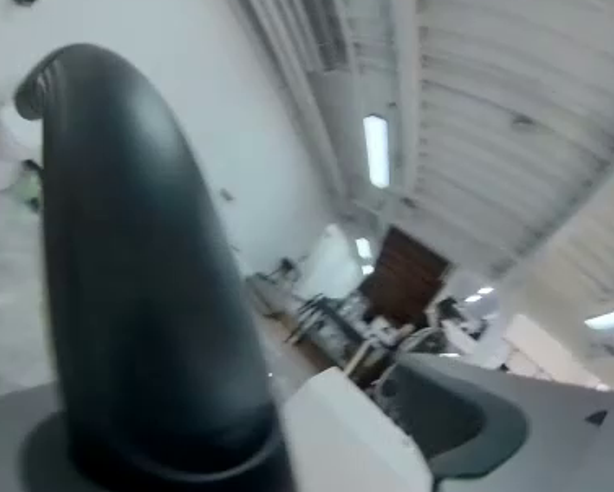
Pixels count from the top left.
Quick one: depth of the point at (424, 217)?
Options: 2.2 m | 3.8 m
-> 3.8 m
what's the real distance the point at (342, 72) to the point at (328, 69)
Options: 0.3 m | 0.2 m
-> 0.2 m
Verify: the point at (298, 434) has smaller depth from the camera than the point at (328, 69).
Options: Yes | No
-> Yes
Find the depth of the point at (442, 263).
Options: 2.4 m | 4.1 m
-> 4.1 m
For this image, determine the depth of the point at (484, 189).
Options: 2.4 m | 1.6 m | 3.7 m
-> 2.4 m
